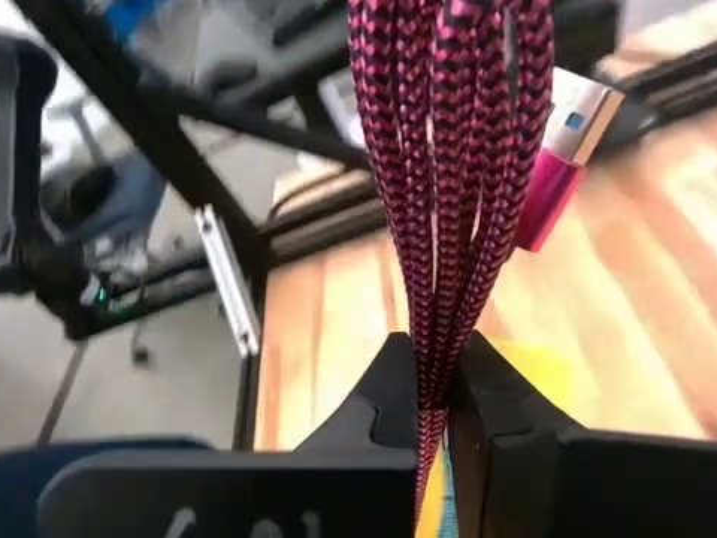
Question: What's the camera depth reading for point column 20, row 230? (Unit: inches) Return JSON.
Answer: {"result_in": 20.2}

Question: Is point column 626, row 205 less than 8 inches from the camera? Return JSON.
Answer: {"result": false}

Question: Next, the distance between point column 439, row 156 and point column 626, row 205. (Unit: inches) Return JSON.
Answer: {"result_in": 16.1}

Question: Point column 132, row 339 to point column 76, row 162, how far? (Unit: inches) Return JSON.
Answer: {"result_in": 25.9}

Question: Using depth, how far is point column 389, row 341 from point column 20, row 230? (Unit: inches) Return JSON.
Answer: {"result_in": 22.0}

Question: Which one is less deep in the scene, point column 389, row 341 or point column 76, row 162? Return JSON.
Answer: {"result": "point column 389, row 341"}

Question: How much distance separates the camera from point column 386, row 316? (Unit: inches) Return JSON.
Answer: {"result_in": 17.1}

